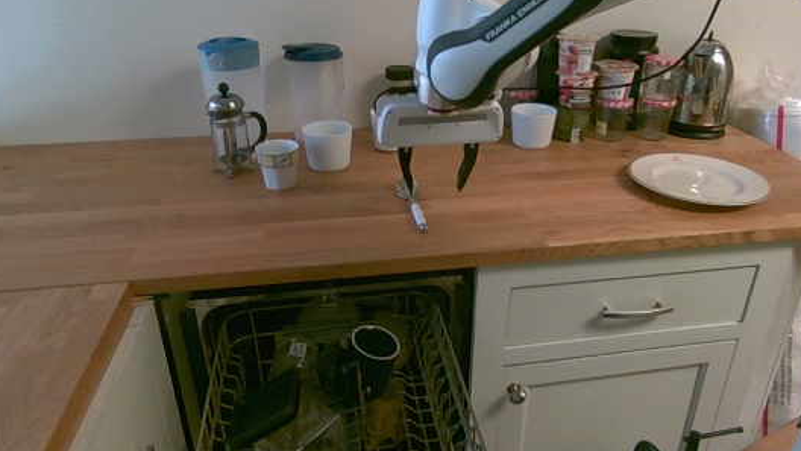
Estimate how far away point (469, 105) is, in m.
0.773
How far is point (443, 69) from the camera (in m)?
0.757
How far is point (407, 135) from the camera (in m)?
0.957
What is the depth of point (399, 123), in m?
0.945
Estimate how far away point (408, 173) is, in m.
1.007
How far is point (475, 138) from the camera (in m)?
0.976
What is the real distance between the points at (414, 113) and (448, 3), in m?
0.179
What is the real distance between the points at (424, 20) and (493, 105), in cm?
17.6
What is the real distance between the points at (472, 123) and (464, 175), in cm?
10.2
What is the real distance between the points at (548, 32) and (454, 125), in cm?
29.6
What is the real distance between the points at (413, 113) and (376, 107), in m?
0.057
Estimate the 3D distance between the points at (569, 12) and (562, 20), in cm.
1.1
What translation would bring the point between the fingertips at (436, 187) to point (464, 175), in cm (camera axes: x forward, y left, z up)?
-2.1, -4.7, 2.0
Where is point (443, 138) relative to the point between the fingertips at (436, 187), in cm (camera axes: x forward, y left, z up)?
-7.6, -0.8, 7.6
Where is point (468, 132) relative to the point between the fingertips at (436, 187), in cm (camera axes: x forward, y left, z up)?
-7.6, -4.7, 8.6
